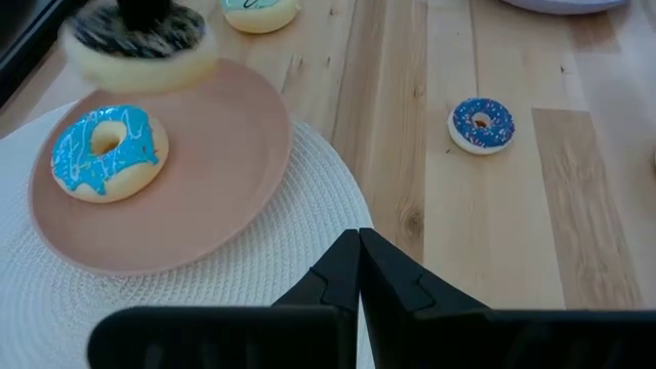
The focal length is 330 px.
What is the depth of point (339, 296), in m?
0.063
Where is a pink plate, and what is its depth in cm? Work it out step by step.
Position in the image: (141, 235)
Opposite edges: (29, 206), (291, 140)
Span in pixels = sqrt((291 - 29)**2 + (206 - 140)**2) = 270 px
True span ~ 18.6 cm
Distance = focal length * true span / span in pixels = 330 * 18.6 / 270 = 22.7 cm
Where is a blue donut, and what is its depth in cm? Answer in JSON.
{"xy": [80, 167], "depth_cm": 22.9}
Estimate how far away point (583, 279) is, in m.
0.210
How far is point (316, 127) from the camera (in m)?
0.282
